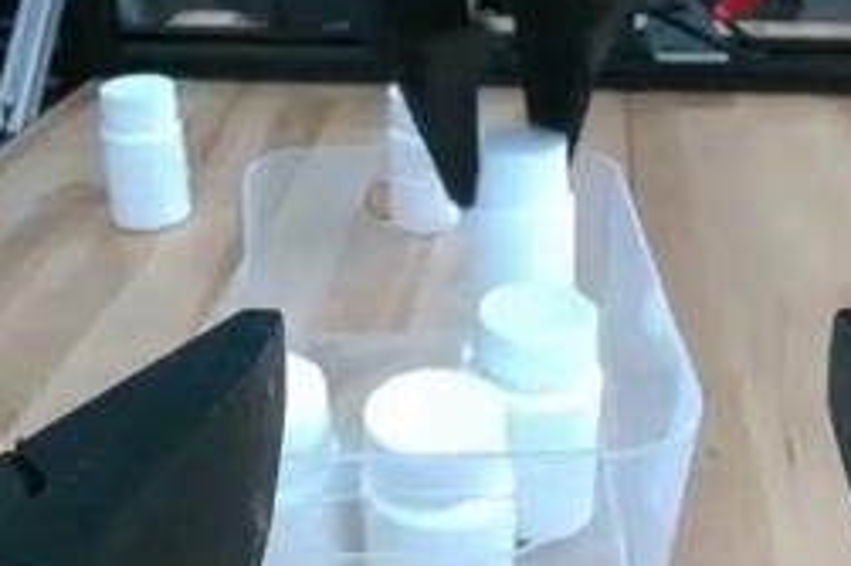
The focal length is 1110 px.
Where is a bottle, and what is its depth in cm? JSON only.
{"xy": [140, 130], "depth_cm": 52.3}
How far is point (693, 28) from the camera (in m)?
0.767
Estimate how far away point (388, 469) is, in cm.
25.2
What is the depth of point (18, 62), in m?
0.703
